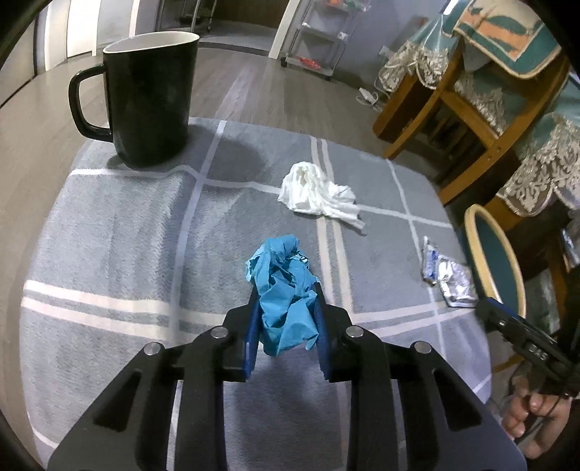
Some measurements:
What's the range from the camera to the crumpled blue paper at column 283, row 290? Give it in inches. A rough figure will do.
4in.
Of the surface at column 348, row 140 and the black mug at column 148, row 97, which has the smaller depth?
The black mug at column 148, row 97.
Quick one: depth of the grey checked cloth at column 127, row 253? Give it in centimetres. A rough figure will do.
13cm.
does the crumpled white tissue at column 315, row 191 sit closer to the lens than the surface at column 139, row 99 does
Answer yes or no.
No.
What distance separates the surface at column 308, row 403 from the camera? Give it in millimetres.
120mm.
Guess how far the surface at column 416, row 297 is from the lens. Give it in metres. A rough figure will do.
0.20m.
